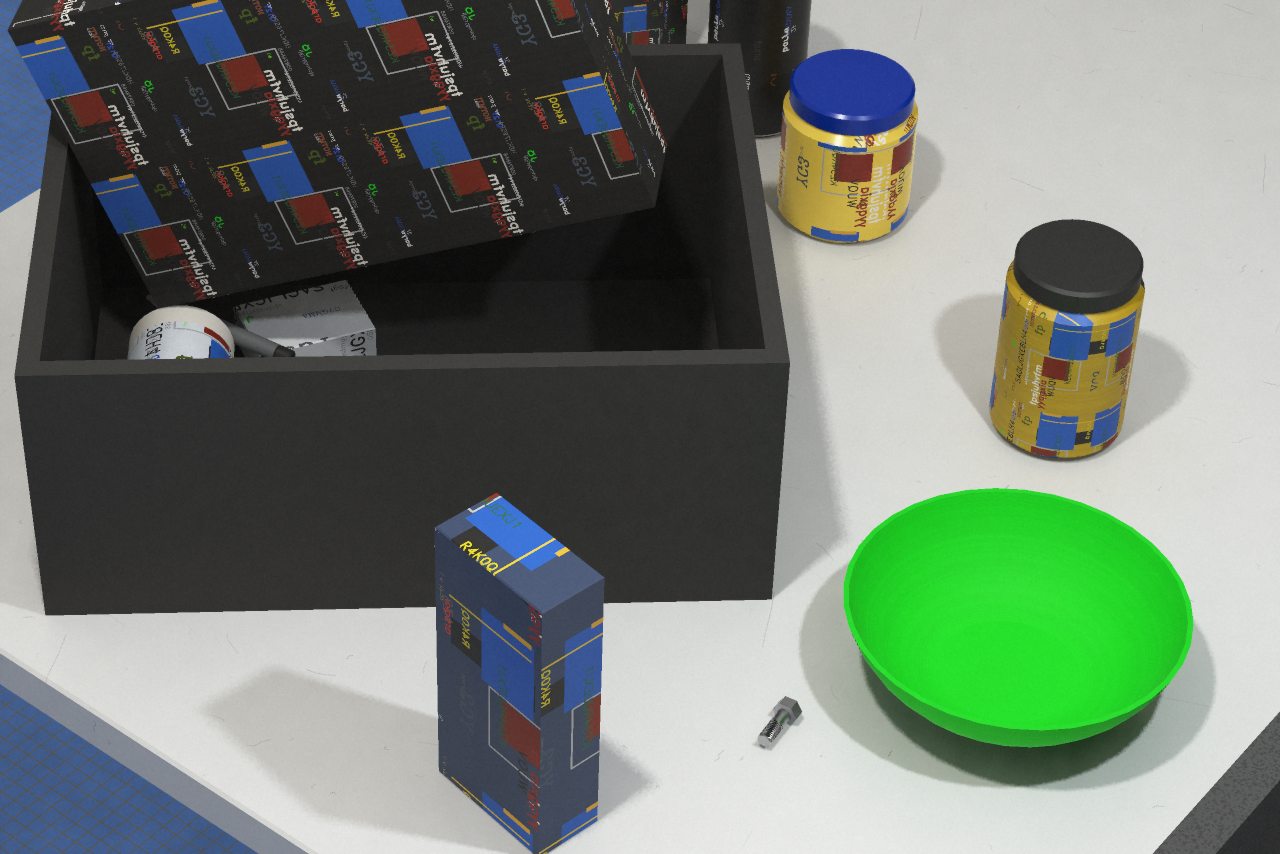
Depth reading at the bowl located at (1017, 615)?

5.7 feet

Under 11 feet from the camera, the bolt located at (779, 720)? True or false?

true

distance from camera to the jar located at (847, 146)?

6.4 feet

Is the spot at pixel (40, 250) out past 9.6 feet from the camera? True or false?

false

